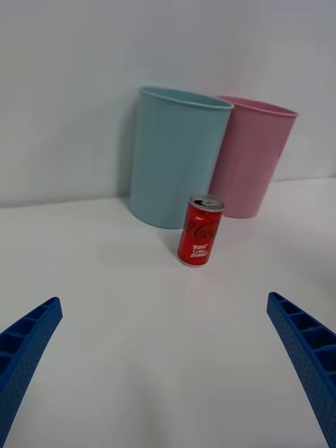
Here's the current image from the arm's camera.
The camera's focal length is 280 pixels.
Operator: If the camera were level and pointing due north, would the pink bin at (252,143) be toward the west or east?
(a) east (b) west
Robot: (a) east
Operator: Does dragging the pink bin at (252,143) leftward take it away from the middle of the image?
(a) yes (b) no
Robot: (b) no
